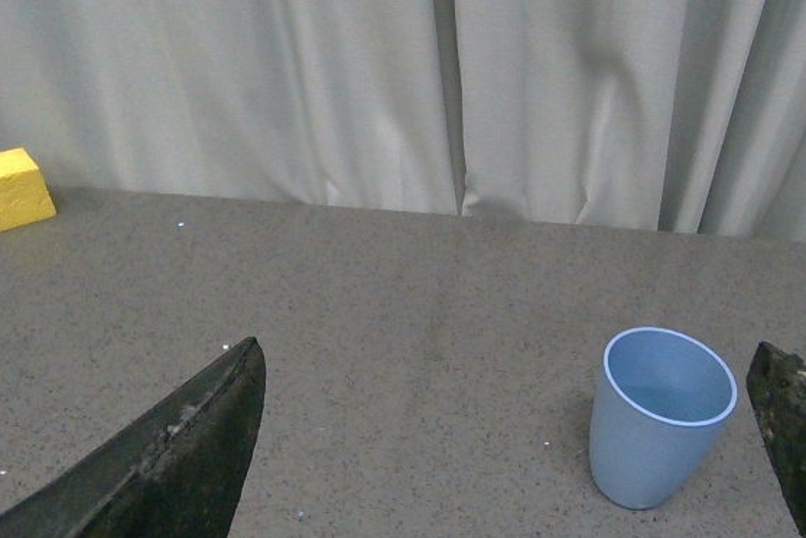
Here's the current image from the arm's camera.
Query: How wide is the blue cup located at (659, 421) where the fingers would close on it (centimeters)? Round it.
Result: about 7 centimetres
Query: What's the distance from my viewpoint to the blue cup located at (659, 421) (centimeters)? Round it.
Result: about 31 centimetres
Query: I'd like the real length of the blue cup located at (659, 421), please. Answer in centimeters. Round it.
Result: about 12 centimetres
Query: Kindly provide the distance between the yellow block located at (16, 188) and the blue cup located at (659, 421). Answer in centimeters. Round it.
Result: about 66 centimetres
